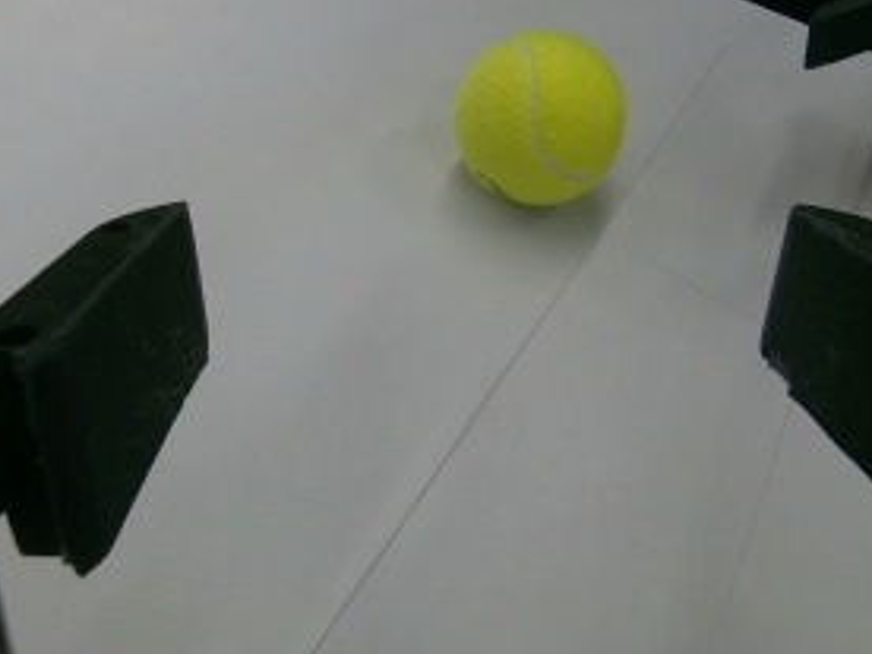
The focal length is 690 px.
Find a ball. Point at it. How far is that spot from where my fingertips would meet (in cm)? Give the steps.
Where the fingertips would meet: pixel (472, 270), depth ≈ 10.8 cm
Ball: pixel (538, 118), depth ≈ 24.3 cm
Ahead = object depth - fingertip depth = 24.3 - 10.8 = 13.5 cm
Right of the fingertips ≈ 2.9 cm
Down from the fingertips ≈ -6.0 cm
Distance = √(ahead² + right² + down²) = √(13.5² + 2.9² + (-6.0)²) = 15.1 cm
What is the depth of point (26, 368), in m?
0.066
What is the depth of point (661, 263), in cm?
28.2
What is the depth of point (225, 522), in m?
0.193
